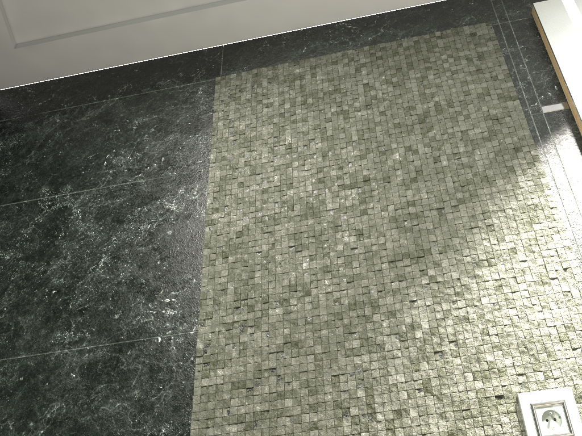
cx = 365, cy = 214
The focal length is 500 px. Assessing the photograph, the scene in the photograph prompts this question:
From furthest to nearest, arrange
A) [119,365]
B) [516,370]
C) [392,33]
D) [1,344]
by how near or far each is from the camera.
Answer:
[392,33], [1,344], [119,365], [516,370]

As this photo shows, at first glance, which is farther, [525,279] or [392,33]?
[392,33]

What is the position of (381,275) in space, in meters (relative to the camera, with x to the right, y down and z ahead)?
(0.04, 0.17, 1.37)

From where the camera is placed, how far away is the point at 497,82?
1.65 meters

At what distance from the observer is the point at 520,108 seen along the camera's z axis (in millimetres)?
1578

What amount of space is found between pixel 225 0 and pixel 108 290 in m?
1.11

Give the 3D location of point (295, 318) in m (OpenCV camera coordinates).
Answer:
(-0.19, 0.28, 1.35)

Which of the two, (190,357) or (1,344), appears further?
(1,344)

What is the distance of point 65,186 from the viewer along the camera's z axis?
68.4 inches

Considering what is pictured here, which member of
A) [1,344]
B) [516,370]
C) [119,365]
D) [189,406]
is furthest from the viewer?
[1,344]

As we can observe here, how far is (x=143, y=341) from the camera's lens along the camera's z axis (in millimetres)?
1393

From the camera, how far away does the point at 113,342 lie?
1408 mm

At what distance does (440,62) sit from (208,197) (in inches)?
36.0

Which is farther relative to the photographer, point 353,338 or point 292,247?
point 292,247

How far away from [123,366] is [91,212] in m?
0.57

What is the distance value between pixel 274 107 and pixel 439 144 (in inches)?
24.0

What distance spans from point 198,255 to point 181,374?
35cm

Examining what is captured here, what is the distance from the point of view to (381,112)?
1.67 metres

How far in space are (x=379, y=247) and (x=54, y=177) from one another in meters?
1.22

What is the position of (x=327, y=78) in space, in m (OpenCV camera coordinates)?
(-0.14, -0.49, 1.79)

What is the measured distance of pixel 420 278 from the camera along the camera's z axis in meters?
1.35

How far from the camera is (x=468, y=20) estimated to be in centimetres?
182

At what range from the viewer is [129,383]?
4.39 ft
